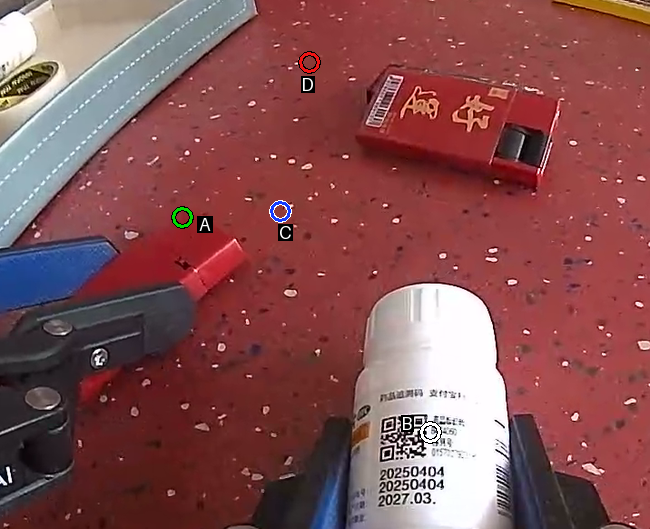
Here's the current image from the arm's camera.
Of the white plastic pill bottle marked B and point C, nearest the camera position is the white plastic pill bottle marked B.
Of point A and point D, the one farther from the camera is point D.
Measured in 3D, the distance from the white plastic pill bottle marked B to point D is 0.211 m.
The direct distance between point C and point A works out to 0.033 m.
